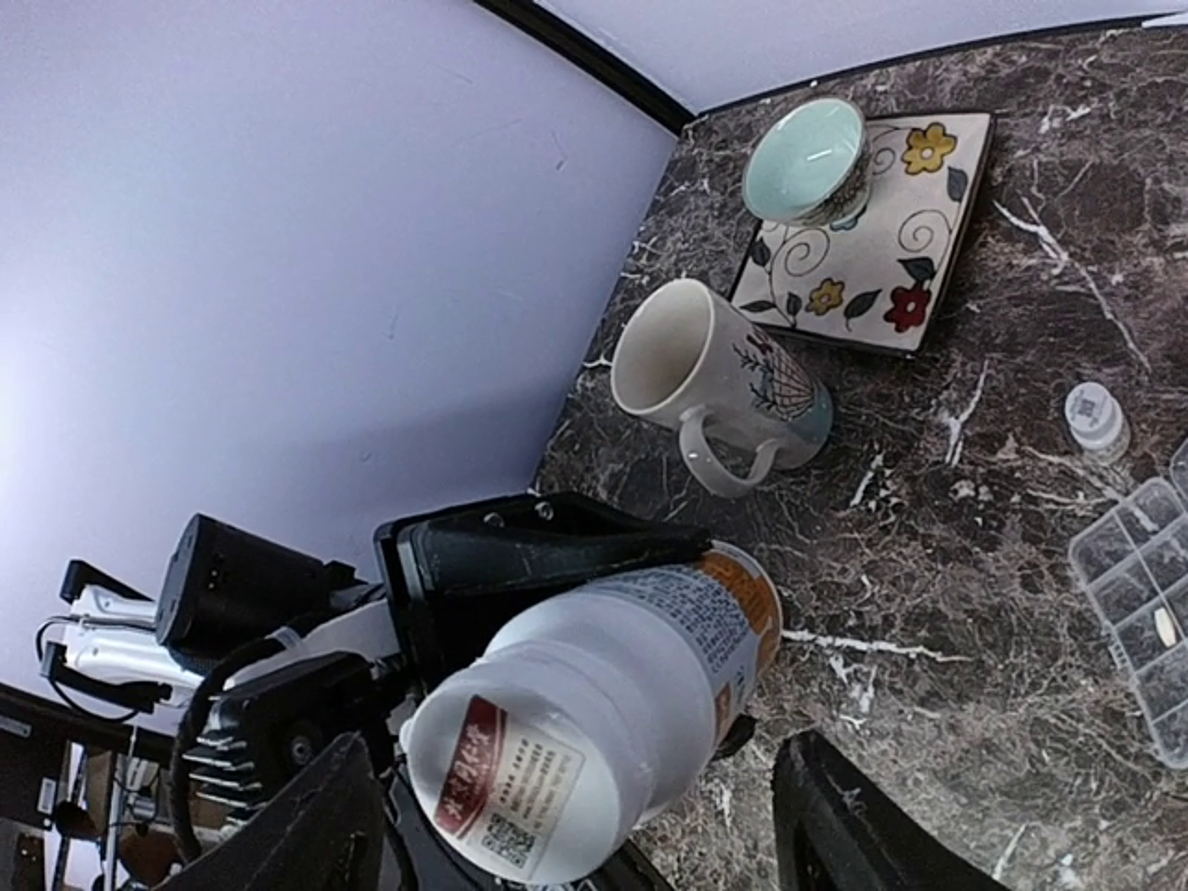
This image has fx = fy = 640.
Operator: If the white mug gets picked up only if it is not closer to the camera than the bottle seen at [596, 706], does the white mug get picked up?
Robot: yes
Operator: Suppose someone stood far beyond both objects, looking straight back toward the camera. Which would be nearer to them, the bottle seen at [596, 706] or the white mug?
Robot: the white mug
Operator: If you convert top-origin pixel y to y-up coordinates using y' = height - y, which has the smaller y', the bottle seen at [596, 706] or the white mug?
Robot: the bottle
